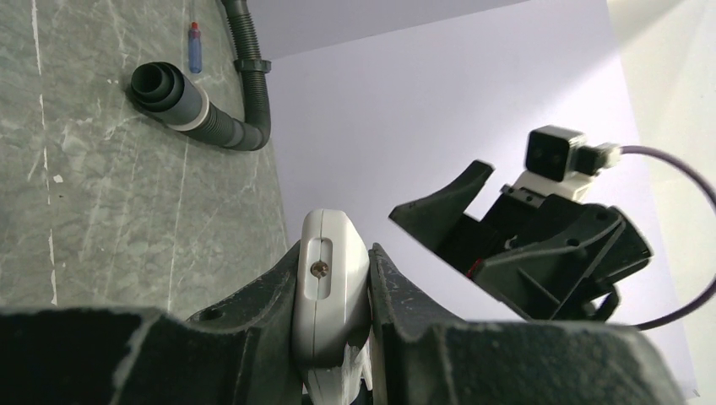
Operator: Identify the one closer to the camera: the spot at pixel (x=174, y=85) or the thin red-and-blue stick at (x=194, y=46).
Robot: the spot at pixel (x=174, y=85)
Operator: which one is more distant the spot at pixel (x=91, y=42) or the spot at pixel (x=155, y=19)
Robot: the spot at pixel (x=155, y=19)
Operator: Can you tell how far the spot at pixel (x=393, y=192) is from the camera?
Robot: 34.1 inches
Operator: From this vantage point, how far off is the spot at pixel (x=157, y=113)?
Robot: 13.9 inches
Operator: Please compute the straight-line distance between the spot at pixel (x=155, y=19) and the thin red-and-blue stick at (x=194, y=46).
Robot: 3.2 inches
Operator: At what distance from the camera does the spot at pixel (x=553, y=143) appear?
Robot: 12.4 inches
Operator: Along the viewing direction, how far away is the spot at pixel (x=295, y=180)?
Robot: 35.0 inches
